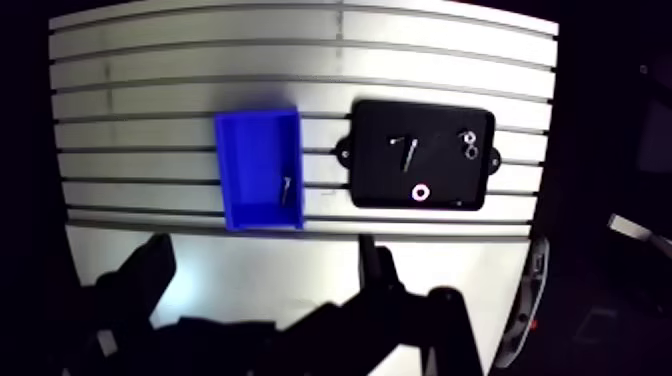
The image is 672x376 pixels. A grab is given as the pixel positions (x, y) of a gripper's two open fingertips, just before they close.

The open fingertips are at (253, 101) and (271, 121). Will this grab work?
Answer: No

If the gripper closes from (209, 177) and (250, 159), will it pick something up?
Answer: Yes

